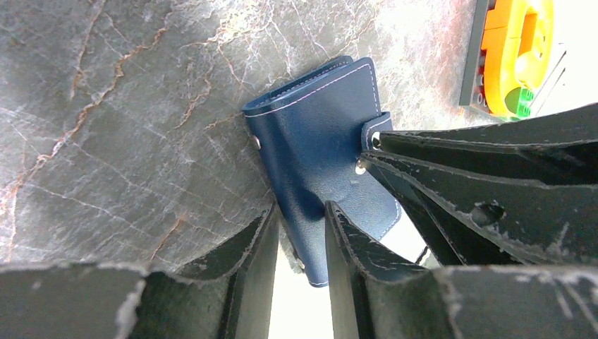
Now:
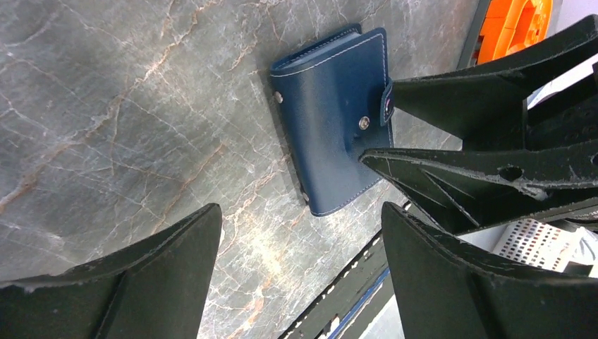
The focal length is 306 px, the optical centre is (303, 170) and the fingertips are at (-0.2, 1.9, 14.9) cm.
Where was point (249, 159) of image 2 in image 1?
[220, 232]
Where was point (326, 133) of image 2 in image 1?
[315, 181]
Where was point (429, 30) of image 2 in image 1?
[424, 50]
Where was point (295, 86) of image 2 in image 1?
[273, 127]
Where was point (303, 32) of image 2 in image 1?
[271, 69]
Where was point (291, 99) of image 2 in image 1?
[270, 144]
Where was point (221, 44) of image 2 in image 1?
[160, 96]
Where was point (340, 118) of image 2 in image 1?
[332, 162]
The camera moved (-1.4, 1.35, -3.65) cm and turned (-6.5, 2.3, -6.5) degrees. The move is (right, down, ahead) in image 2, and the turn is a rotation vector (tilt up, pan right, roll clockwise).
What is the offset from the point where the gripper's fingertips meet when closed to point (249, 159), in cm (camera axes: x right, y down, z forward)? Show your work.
Match in image 1: (220, 232)
Lens distortion: small
Without the rotation = (220, 232) rotated by (6.5, -2.3, 6.5) degrees = (203, 187)
Parallax in x = 203 − 249 = -46 px
Pixels from centre = 203 − 303 = -100 px
Depth = (focal length × move right − pixels from centre × move ahead) ÷ parallax = (306 × (-1.4) − (-100) × (-3.65)) ÷ (-46) = (-428.4 − 365) ÷ (-46) = -793.4 ÷ (-46) = 17.2 cm
Right of the camera = (x − centre x) × depth ÷ focal length = (249 − 303) × 17.2 ÷ 306 = -3.0 cm
Down from the camera = (y − centre y) × depth ÷ focal length = (159 − 170) × 17.2 ÷ 306 = -0.6 cm
Offset = (right, down, depth) − fingertips = (-3.0, -0.6, 17.2) − (-0.2, 1.9, 14.9) = (-2.8, -2.5, 2.3) cm
Is that point where the fingertips would close? no
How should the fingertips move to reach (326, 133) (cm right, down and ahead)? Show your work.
Match in image 1: (315, 181)
Lens distortion: small
Without the rotation = (315, 181) rotated by (6.5, -2.3, 6.5) degrees = (303, 147)
Parallax in x = 303 − 326 = -23 px
Pixels from centre = 303 − 303 = 0 px
Depth = (focal length × move right − pixels from centre × move ahead) ÷ parallax = (306 × (-1.4) − 0 × (-3.65)) ÷ (-23) = (-428.4 − 0) ÷ (-23) = -428.4 ÷ (-23) = 18.6 cm
Right of the camera = (x − centre x) × depth ÷ focal length = (326 − 303) × 18.6 ÷ 306 = 1.4 cm
Down from the camera = (y − centre y) × depth ÷ focal length = (133 − 170) × 18.6 ÷ 306 = -2.2 cm
Offset = (right, down, depth) − fingertips = (1.4, -2.2, 18.6) − (-0.2, 1.9, 14.9) = (1.6, -4.1, 3.7) cm
Is that point where the fingertips would close? no
